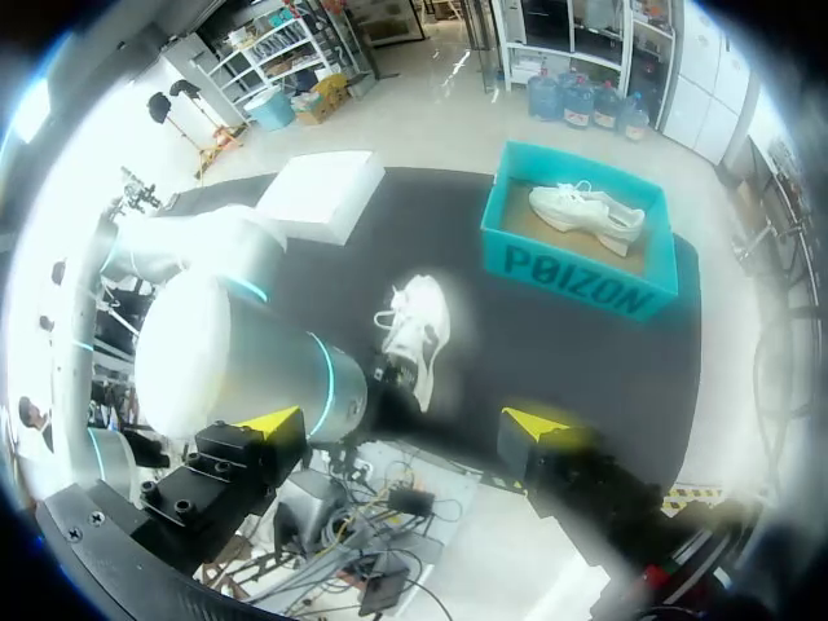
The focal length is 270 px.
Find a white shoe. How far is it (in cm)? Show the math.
Pixel: (421, 324)
Endpoints: (404, 287), (431, 393)
Apparent size = sqrt((431 - 404)**2 + (393 - 287)**2) = 109 px
True size ~ 22.7 cm
Distance = focal length * true size / apparent size = 270 * 22.7 / 109 = 56.2 cm
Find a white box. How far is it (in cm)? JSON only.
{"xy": [320, 193], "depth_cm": 69.4}
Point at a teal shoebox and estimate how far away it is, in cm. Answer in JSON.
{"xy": [567, 264], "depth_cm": 41.8}
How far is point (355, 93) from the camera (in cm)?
251.6
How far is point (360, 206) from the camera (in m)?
0.729
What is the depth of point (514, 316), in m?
0.537
